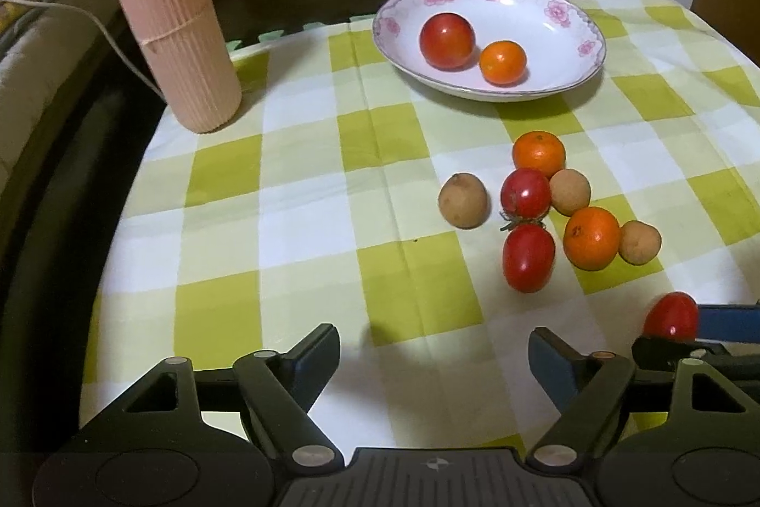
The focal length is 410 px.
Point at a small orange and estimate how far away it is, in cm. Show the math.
Pixel: (591, 238)
Opposite edges: (587, 269), (596, 206)
Apparent span = sqrt((596 - 587)^2 + (269 - 206)^2) = 64 px
Real span: about 3.4 cm
Depth = focal length * real span / apparent span = 410 * 3.4 / 64 = 21.8 cm
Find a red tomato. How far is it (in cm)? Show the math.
Pixel: (527, 253)
Opposite edges: (528, 223), (528, 292)
Apparent span = 292 - 223 = 69 px
Real span: about 3.5 cm
Depth = focal length * real span / apparent span = 410 * 3.5 / 69 = 20.8 cm
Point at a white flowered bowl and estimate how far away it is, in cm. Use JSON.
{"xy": [561, 40], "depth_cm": 31.7}
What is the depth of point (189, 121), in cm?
26.2
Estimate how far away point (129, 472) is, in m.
0.044
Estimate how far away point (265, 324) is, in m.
0.199
